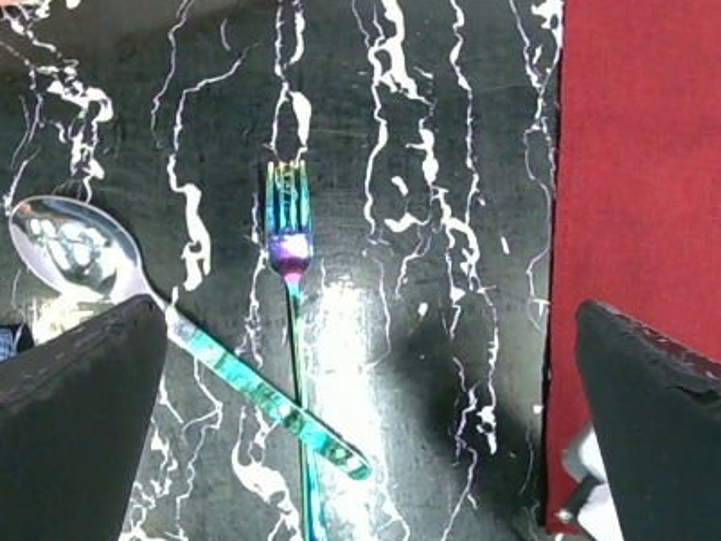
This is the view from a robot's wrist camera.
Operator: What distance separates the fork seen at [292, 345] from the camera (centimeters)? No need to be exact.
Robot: 37 cm
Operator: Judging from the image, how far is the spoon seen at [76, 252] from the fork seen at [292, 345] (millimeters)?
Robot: 115 mm
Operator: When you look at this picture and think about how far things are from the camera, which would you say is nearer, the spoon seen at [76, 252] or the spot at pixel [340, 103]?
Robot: the spoon seen at [76, 252]
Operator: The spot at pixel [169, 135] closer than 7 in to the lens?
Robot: no
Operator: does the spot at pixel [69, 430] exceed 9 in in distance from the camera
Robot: no
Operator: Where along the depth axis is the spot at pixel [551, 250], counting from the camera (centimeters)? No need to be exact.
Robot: 40 cm
